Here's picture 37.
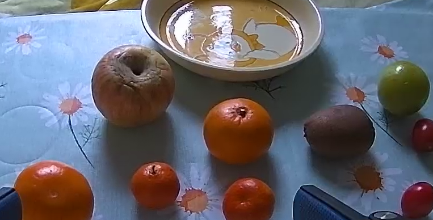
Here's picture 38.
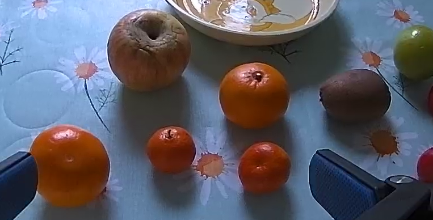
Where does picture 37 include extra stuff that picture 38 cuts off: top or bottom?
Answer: top
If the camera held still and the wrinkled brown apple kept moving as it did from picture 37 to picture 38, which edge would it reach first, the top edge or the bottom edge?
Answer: the top edge
